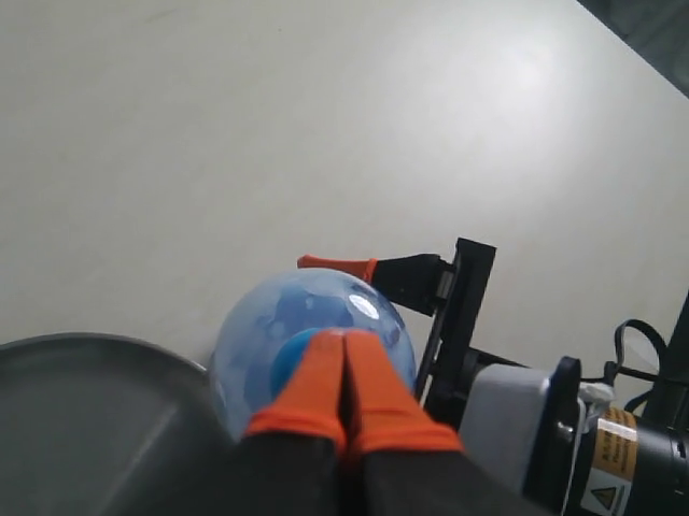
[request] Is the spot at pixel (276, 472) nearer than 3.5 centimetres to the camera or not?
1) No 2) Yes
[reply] 1)
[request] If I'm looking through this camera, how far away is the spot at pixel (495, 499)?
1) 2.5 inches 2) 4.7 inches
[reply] 1)
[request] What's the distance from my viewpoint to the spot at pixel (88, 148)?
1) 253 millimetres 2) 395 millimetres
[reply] 2)
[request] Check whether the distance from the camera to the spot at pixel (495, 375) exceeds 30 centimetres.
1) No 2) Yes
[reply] 1)
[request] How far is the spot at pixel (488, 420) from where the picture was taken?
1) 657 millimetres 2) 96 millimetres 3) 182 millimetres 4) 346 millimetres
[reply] 3)
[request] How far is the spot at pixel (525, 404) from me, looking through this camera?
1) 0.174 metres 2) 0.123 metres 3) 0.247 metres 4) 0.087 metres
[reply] 1)
